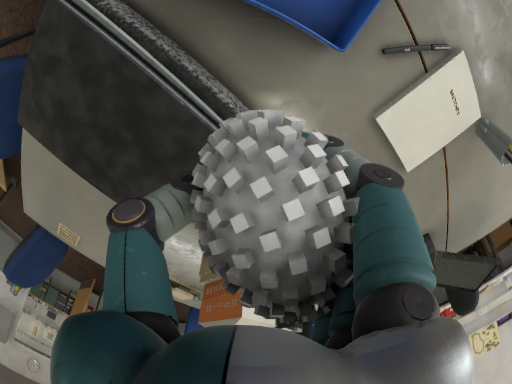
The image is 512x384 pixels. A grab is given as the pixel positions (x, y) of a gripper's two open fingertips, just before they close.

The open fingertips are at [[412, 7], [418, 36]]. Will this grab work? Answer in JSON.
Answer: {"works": false, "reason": "misses"}

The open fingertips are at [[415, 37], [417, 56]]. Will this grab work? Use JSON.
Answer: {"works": true}

